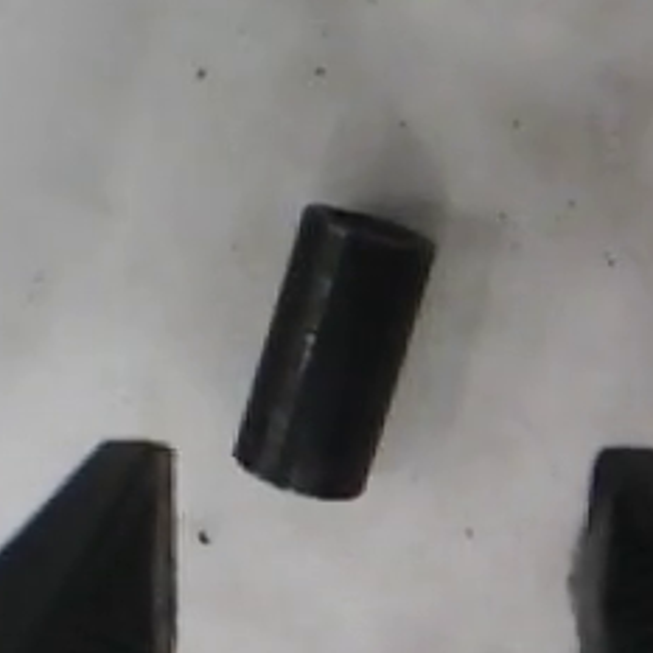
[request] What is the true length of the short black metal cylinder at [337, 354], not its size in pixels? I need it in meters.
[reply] 0.036m
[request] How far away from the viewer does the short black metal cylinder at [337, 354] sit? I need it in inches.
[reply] 6.8in
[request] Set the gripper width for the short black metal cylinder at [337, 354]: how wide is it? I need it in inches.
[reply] 0.7in
